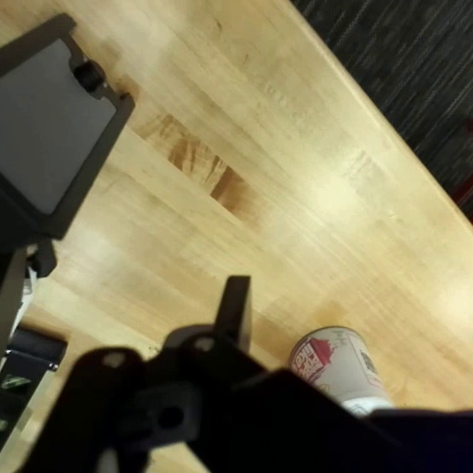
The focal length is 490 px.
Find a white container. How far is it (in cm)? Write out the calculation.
Pixel: (328, 360)
Endpoints: (303, 337), (389, 397)
Apparent size = √((389 − 303)² + (397 − 337)²) = 105 px
Physical size ≈ 9.2 cm
Depth = focal length × physical size ÷ apparent size = 490 × 9.2 ÷ 105 = 42.9 cm
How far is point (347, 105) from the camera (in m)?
0.35
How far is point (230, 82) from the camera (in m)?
0.34
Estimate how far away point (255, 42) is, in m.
0.33
